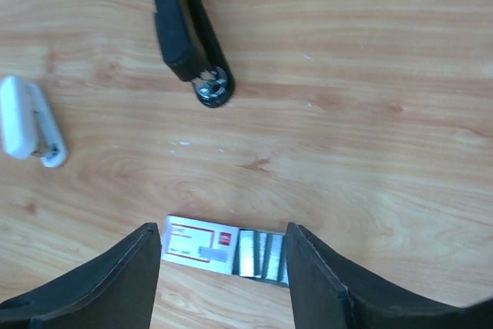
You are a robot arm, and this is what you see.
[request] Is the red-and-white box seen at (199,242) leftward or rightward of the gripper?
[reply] Left.
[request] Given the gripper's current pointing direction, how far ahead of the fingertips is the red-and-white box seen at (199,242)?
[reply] Roughly 0.085 m.
